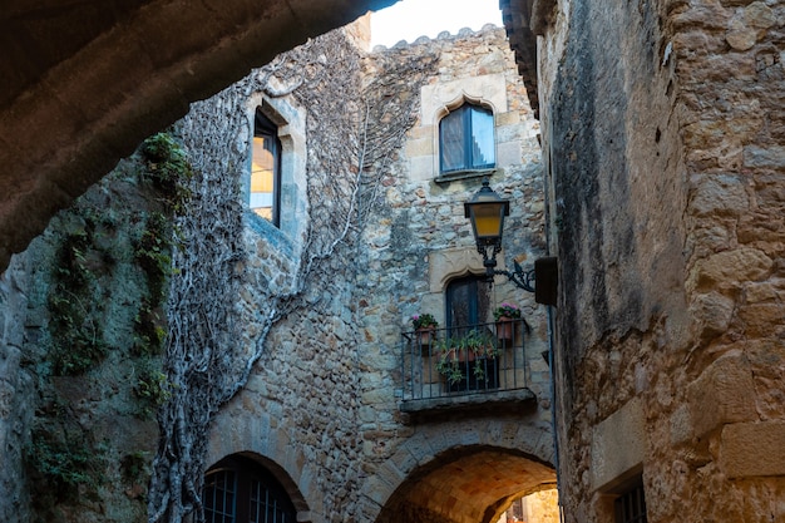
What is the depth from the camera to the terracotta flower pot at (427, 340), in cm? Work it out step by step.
Edges: (426, 327), (426, 356)
True span across the line of sight ≈ 33.8 cm
Apparent span = 356 - 327 = 29 px
Focal length ≈ 1080 px
Depth = focal length · true span / apparent span = 1080 · 33.8 / 29 = 1258.8 cm
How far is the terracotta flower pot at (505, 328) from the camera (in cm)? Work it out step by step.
Edges: (505, 316), (505, 341)
True span across the line of sight ≈ 27.2 cm
Apparent span = 341 - 316 = 25 px
Depth = focal length · true span / apparent span = 1080 · 27.2 / 25 = 1175.0 cm
